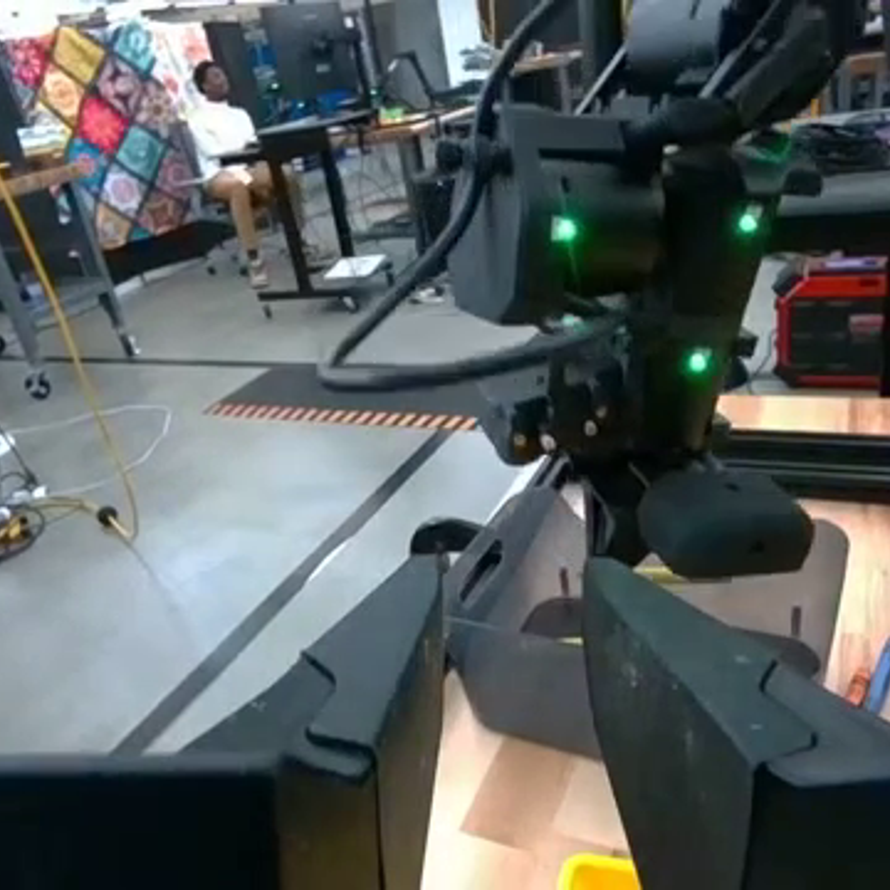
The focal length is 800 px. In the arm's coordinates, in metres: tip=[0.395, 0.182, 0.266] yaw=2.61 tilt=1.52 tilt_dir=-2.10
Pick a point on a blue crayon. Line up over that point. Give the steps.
Blue crayon: at (883, 676)
Going straight down, the gripper lands: below the image
Offset right in the image ≈ 0.183 m
Offset up in the image ≈ 0.250 m
Image right, in the arm's axes = (cos(yaw), sin(yaw)) = (cos(2.61), sin(2.61)) = (-0.862, 0.507)
Image up, in the arm's axes = (-sin(yaw), cos(yaw)) = (-0.507, -0.862)
Move = offset right * image right + offset up * image up = 0.183 * (-0.862, 0.507) + 0.250 * (-0.507, -0.862) = (-0.284, -0.123) m
Target = tip + move = (0.395, 0.182) + (-0.284, -0.123) = (0.111, 0.059) m
Distance to move = sqrt((-0.284)^2 + (-0.123)^2) = 0.309 m
Lined up before moving (within 0.02 m)? 0.309 >= 0.02, so no
